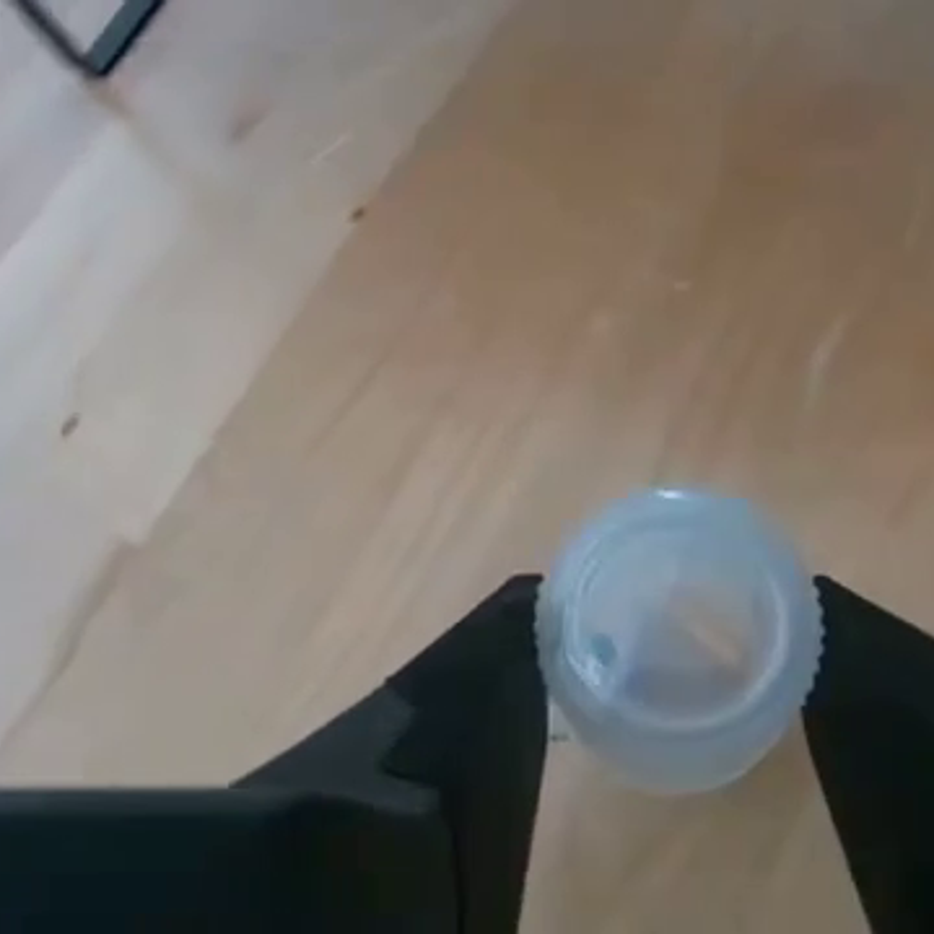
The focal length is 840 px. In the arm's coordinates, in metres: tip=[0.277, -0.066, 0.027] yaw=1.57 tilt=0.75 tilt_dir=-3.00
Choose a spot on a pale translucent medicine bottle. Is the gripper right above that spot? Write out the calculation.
Pale translucent medicine bottle: pixel (678, 636)
Where the gripper would land: (665, 622)
Gap right in the picture ~ 0.002 m
Gap up in the picture ~ -0.005 m
Picture right, in the arm's axes = (cos(yaw), sin(yaw)) = (cos(1.57), sin(1.57)) = (0.001, 1.000)
Picture up, in the arm's axes = (-sin(yaw), cos(yaw)) = (-1.000, 0.001)
Move = gap right * picture right + gap up * picture up = 0.002 * (0.001, 1.000) + (-0.005) * (-1.000, 0.001) = (0.005, 0.002) m
New position = tip + move = (0.277, -0.066) + (0.005, 0.002) = (0.282, -0.064) m
Length of the move = sqrt(0.005**2 + 0.002**2) = 0.005 m
Lined up (within 0.02 m)? 0.005 < 0.02, so yes
